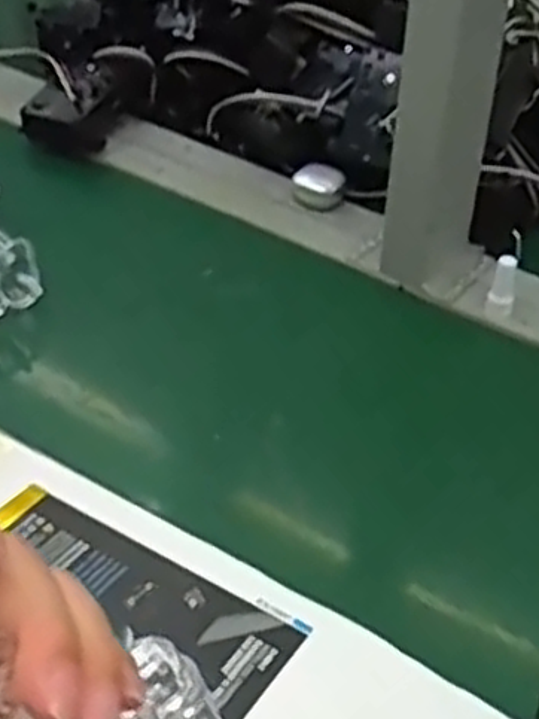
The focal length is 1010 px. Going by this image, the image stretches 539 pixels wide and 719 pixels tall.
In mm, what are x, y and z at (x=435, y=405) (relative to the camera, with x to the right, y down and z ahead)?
(173, 48, 1030)

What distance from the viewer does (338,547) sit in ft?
3.562

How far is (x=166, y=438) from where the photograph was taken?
1.131 meters

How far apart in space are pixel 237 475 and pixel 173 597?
1.858 feet

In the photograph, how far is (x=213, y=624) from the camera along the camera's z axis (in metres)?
0.537

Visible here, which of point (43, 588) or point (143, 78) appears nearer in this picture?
point (43, 588)

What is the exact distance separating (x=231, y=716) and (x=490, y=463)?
1.911 ft

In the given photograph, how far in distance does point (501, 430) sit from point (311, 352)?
21.2 cm

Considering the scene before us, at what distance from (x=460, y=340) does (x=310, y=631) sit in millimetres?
532

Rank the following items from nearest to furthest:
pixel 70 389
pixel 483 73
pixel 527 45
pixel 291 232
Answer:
pixel 483 73 → pixel 291 232 → pixel 527 45 → pixel 70 389

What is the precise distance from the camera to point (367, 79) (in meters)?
0.874

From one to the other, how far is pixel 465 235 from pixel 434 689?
0.441m

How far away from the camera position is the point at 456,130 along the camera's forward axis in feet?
2.364

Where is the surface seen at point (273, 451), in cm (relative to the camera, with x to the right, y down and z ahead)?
(0.6, 10.1, 109.8)

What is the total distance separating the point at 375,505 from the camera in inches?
42.16

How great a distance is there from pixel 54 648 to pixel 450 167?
0.571 m

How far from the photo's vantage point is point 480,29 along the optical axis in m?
0.699

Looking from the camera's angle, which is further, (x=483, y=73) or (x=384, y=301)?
(x=384, y=301)

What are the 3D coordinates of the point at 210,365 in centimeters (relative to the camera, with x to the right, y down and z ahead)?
(-6.1, 0.7, 110.0)

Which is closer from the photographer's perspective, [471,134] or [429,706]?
[429,706]

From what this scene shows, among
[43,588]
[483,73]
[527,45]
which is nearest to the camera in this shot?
[43,588]

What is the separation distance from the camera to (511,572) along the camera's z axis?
1.025 meters

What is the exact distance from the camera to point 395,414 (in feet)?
3.430
